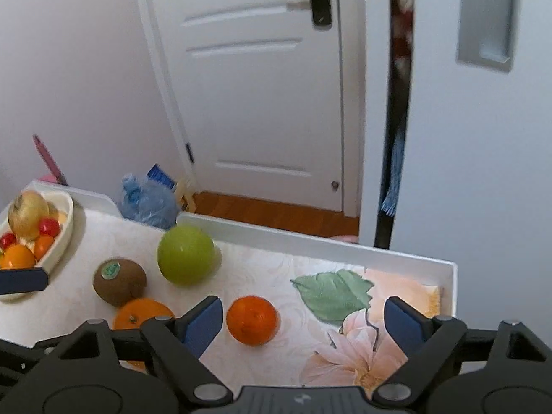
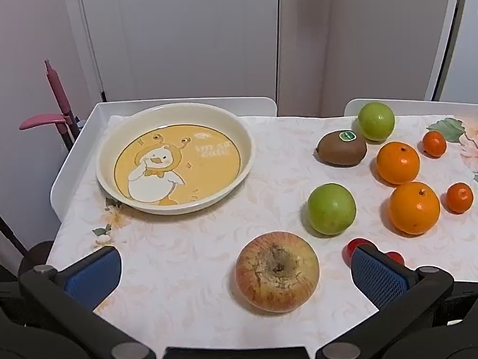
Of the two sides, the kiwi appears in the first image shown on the left.
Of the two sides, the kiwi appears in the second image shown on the right.
